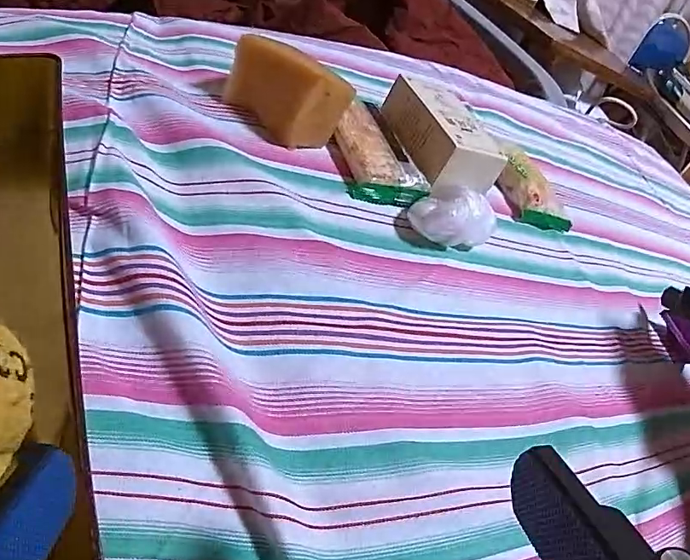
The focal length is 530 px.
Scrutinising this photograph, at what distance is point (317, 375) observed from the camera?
22.6 cm

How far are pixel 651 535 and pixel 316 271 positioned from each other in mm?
247

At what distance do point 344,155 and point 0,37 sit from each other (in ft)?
0.94

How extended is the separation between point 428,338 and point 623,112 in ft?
4.05

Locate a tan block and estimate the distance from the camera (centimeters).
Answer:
[292, 100], 31.5 centimeters

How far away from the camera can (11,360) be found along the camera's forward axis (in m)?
0.12

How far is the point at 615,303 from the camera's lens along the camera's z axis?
38.2cm

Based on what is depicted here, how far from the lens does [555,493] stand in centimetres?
9.1

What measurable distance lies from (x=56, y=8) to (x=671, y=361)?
2.891 feet

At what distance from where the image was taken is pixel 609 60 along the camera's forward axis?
1.23 meters

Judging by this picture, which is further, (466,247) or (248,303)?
(466,247)

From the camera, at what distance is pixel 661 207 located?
2.010 feet

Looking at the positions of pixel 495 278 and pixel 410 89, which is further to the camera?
pixel 410 89

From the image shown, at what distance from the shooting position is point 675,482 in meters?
0.27

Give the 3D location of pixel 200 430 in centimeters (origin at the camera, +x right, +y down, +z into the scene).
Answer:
(-5.4, 5.7, 18.6)

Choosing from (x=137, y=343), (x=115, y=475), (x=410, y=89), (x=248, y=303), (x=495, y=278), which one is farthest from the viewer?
(x=410, y=89)

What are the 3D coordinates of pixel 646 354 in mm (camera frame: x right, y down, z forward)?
(233, 55, 352)

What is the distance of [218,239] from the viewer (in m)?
0.26
